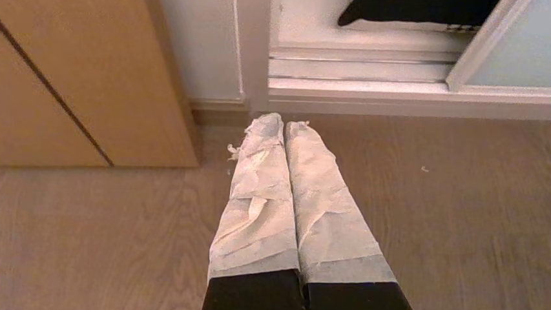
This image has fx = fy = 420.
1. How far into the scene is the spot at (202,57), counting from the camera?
around 63.5 cm
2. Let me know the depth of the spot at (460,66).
around 71.6 cm
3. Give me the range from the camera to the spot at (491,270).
around 71.3 cm
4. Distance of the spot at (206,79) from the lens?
around 68.8 cm
